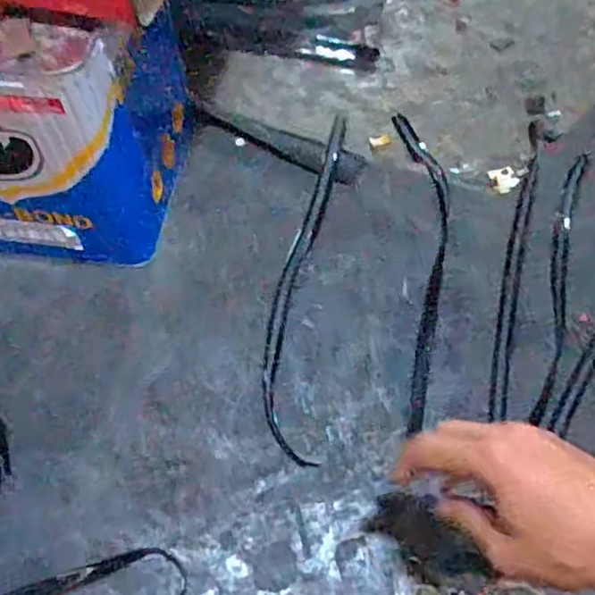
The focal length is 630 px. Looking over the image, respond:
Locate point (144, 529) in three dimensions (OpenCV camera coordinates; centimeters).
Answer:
(-13.3, 20.1, 54.7)

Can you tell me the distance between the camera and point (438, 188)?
731 mm

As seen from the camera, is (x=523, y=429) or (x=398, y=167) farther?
(x=398, y=167)

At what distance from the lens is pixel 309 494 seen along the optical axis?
1.851 feet

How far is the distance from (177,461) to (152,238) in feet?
0.77

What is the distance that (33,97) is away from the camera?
0.47m

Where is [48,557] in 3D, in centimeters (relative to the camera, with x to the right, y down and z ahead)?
(-20.7, 21.6, 52.5)

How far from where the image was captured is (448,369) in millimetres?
629

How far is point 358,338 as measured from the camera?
0.65 metres

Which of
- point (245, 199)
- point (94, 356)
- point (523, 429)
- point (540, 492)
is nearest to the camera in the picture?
point (540, 492)

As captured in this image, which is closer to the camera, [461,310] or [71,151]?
[71,151]

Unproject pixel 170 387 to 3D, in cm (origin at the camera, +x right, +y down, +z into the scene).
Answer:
(-12.5, 8.8, 62.1)

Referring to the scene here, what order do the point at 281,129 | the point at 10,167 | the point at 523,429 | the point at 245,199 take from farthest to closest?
the point at 281,129
the point at 245,199
the point at 10,167
the point at 523,429

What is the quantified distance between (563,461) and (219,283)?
41.9 cm

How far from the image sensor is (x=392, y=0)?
92.9 cm

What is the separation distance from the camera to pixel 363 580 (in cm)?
53.4

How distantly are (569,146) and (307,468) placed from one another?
526mm

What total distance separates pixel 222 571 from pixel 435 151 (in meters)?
0.54

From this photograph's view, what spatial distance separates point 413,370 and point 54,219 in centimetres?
38.2

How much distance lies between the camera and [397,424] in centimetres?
60.3

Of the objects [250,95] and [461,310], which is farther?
[250,95]

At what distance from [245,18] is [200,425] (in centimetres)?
58.7

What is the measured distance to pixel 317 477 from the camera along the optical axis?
1.879 ft
